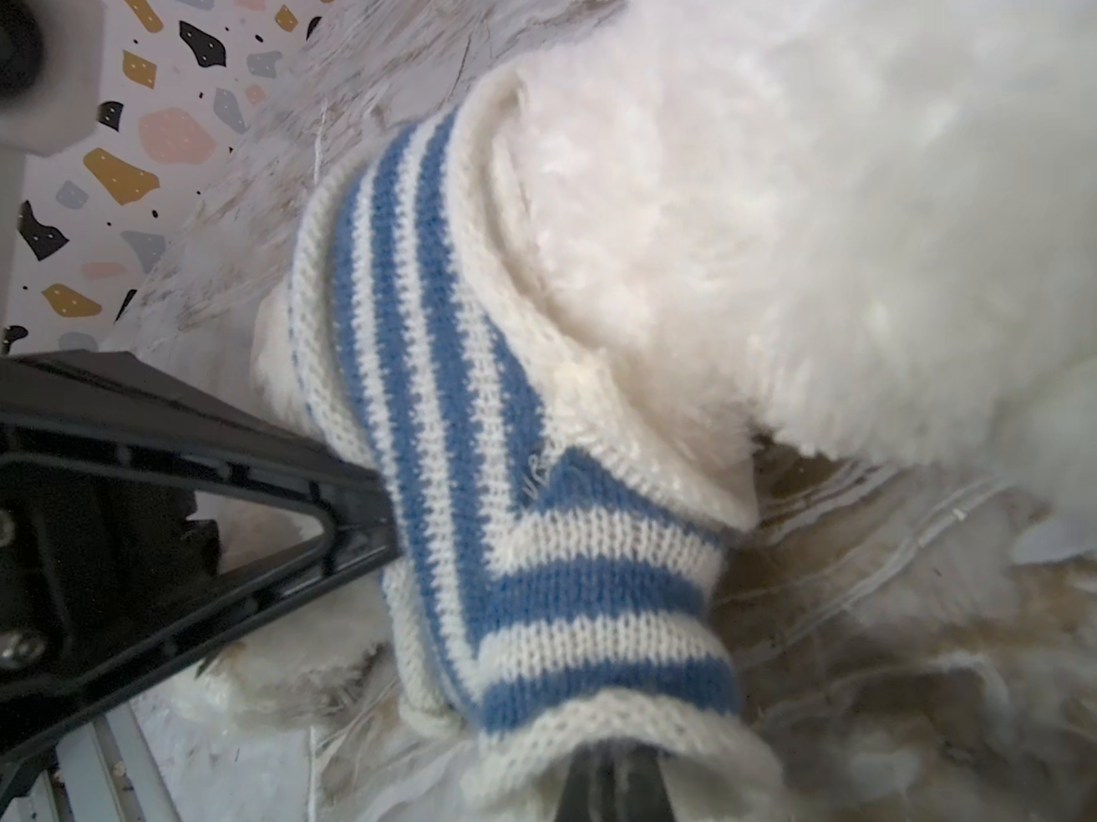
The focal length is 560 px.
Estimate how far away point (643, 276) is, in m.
0.09
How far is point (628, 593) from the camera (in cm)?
8.5
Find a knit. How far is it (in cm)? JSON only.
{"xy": [551, 587], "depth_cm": 8.7}
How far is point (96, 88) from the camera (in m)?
0.12
